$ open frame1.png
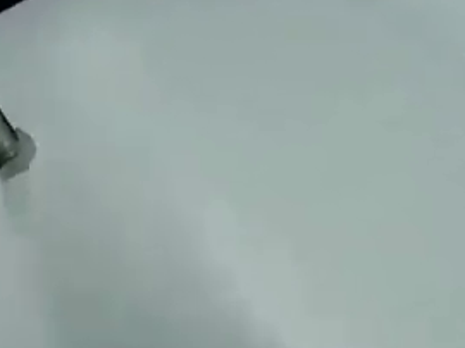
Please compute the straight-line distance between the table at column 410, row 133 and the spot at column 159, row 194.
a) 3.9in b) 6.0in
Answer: b
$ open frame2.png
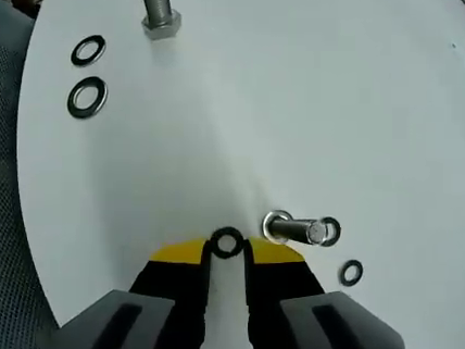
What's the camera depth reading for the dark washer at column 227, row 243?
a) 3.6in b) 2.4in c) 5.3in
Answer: c
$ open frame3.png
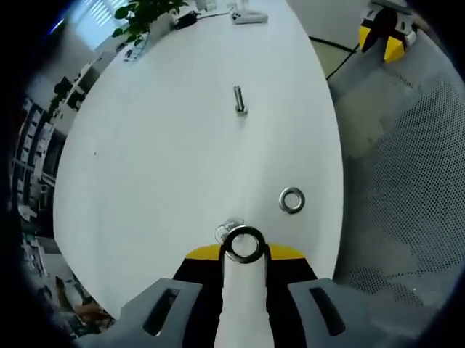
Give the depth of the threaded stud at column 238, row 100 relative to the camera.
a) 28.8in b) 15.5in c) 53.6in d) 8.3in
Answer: d
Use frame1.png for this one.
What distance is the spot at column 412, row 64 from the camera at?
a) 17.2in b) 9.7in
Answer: b
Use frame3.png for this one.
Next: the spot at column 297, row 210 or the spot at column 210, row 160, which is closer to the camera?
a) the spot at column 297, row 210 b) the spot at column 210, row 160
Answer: a
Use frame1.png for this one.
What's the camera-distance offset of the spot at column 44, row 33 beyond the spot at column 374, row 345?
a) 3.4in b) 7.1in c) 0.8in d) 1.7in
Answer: b
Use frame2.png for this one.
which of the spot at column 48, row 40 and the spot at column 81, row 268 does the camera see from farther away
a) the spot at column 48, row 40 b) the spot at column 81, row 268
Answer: a
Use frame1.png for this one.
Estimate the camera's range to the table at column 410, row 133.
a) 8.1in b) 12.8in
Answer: a
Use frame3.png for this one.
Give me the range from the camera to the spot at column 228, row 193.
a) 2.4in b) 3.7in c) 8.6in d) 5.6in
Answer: c
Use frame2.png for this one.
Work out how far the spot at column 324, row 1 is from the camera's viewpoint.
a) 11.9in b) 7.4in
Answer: b
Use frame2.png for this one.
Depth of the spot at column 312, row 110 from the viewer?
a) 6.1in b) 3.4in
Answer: a
